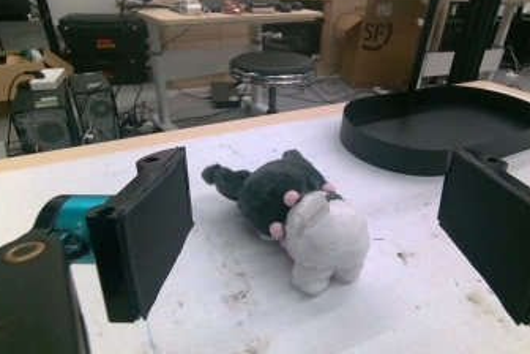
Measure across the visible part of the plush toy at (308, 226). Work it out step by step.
True size ~ 9.8 cm
Endpoints: (258, 168), (354, 279)
Size in the image = sqrt((354 - 258)**2 + (279 - 168)**2) = 147 px
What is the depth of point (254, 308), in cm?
20.4
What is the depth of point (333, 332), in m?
0.193
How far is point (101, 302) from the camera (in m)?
0.204
